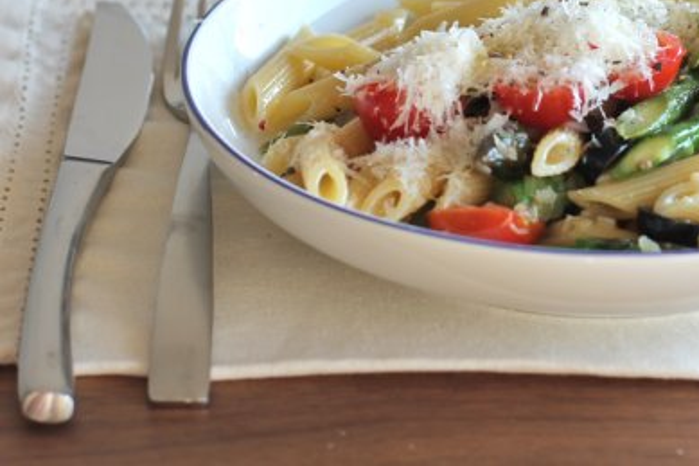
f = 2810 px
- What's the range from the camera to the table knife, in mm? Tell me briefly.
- Looks like 763 mm.
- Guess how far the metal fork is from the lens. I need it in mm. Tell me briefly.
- It's roughly 748 mm from the lens.
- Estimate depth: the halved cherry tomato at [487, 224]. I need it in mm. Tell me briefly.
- 702 mm from the camera.
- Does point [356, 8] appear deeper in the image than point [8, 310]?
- Yes
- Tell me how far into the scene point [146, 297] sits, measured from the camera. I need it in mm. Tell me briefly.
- 727 mm, roughly.
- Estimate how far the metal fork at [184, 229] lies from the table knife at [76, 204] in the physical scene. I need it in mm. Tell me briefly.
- 35 mm or so.
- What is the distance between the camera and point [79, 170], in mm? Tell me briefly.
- Roughly 783 mm.
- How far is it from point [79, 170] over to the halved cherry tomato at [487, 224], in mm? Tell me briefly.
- That's roughly 140 mm.
